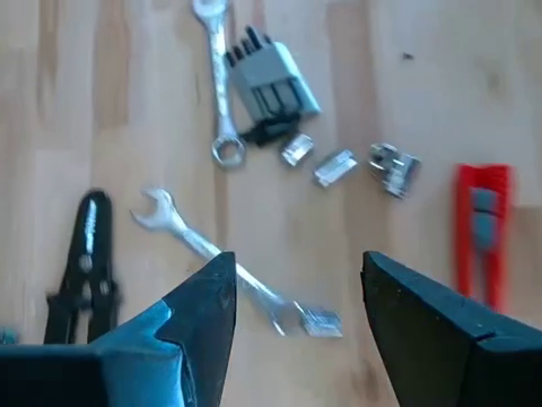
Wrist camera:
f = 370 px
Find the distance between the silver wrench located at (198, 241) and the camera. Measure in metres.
0.247

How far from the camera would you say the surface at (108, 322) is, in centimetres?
23.6

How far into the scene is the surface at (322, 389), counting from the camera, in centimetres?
23.3

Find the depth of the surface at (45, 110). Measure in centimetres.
27.0

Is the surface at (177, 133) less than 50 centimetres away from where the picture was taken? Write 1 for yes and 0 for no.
1

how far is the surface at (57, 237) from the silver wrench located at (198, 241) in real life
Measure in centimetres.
10.2

